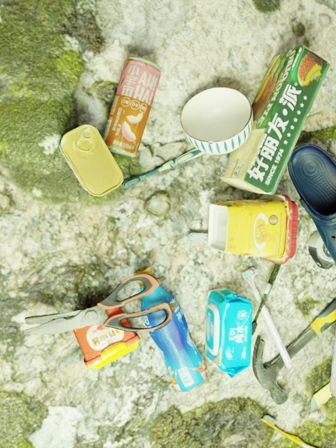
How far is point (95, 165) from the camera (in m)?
0.828
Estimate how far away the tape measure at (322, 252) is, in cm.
106.1
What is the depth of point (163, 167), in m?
0.933
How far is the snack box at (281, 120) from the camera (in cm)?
94.9
